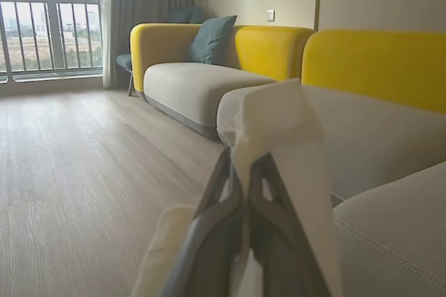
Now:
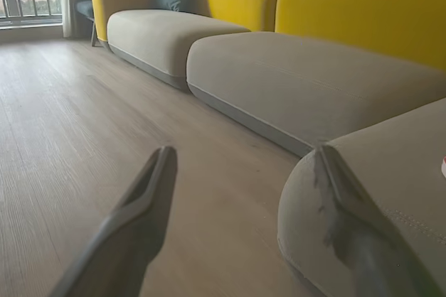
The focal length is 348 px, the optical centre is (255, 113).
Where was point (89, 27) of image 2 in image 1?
[127, 78]
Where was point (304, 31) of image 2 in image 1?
[330, 83]
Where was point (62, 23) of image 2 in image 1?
[102, 74]
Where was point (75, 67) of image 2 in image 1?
[113, 115]
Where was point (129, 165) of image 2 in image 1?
[161, 213]
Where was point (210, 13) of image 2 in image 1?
[240, 66]
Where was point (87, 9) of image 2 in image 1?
[126, 62]
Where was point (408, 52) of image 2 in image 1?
[433, 104]
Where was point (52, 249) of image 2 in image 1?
[88, 295]
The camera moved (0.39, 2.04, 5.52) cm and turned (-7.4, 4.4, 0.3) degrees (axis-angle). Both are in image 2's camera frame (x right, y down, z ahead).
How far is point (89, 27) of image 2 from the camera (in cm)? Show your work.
Same point in image 1: (127, 78)
Lens distortion: small
With the camera's turn undone = (127, 78) rotated by (7.4, -4.4, -0.3) degrees = (92, 31)
Parallax in y = 31 - 27 = 4 px, too small to triangulate
Estimated depth: about 322.2 cm
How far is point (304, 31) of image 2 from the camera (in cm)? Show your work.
Same point in image 1: (330, 83)
Lens distortion: small
With the camera's turn undone = (330, 83) rotated by (7.4, -4.4, -0.3) degrees = (303, 37)
Parallax in y = 37 - 31 = 6 px, too small to triangulate
Estimated depth: about 186.1 cm
